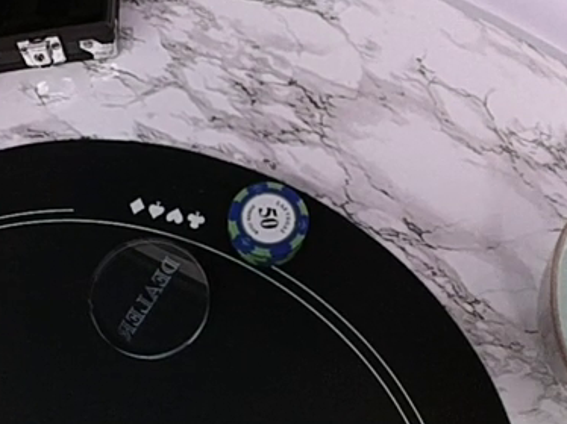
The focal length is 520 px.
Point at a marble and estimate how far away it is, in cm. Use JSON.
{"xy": [276, 56], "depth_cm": 32.4}
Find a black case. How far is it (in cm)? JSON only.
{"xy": [50, 14], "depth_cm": 30.5}
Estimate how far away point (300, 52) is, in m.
0.326
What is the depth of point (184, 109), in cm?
30.6
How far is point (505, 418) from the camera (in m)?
0.237
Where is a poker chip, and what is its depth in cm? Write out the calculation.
Pixel: (269, 212)
Opposite edges: (268, 182), (268, 265)
Span in the image = 265 - 182 = 83 px
Physical span: about 4.2 cm
Distance from the camera = focal length * physical span / span in the image = 520 * 4.2 / 83 = 26.3 cm
